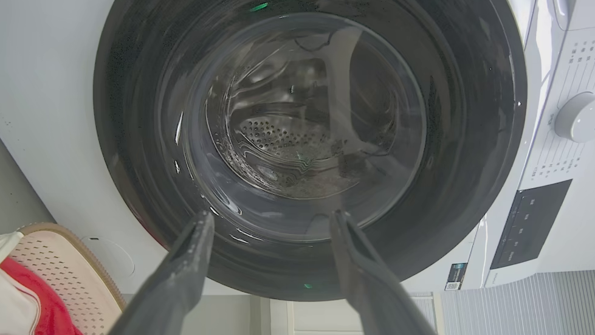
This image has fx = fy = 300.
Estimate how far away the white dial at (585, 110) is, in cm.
34.7
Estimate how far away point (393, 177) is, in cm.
41.0
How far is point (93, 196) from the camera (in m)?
0.502
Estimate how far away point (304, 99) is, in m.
0.418
